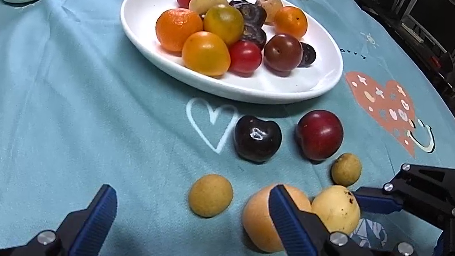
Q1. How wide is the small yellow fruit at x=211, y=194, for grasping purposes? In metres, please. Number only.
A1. 0.028

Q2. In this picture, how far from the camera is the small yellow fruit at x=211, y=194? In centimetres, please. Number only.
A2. 14.2

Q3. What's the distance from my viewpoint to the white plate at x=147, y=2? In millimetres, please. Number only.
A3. 279

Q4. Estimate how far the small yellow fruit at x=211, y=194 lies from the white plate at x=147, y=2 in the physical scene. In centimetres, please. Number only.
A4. 24.0

